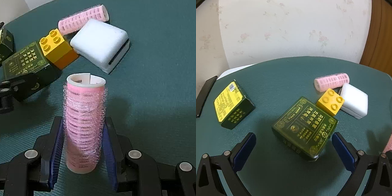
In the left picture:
* **farther one between the upright pink roller seen at (x=84, y=125) and the white sponge seen at (x=99, y=45):** The white sponge
* **camera depth of the surface at (x=176, y=27):** 6.9 inches
* **camera-to-surface at (x=160, y=158) distance:** 5.1 inches
* **the surface at (x=60, y=88) z-depth:** 7.9 inches
* **camera-to-surface at (x=129, y=1) distance:** 8.7 inches
* **depth reading for the surface at (x=1, y=171):** 2.7 inches
